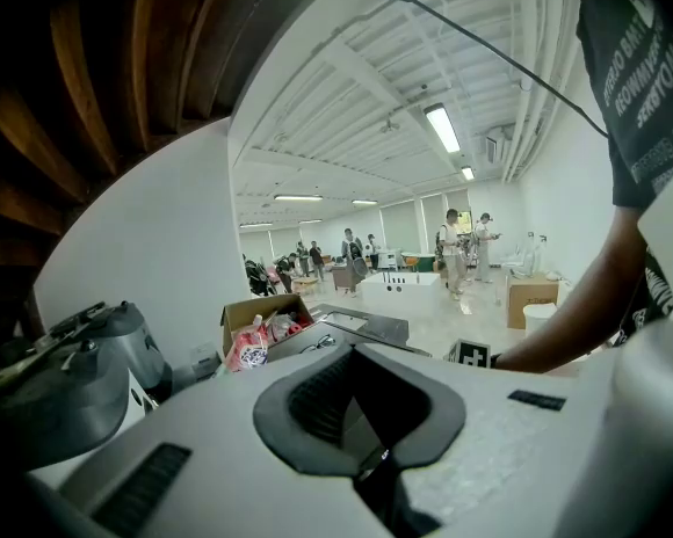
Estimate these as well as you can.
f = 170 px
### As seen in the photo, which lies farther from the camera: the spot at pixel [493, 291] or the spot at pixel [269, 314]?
the spot at pixel [493, 291]

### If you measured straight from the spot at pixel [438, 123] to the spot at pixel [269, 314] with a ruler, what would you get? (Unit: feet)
7.7 feet

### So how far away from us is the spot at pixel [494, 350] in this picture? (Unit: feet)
4.9 feet

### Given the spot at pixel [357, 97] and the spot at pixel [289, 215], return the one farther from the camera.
the spot at pixel [289, 215]

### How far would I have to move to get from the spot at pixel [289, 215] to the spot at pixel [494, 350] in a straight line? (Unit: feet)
17.5 feet

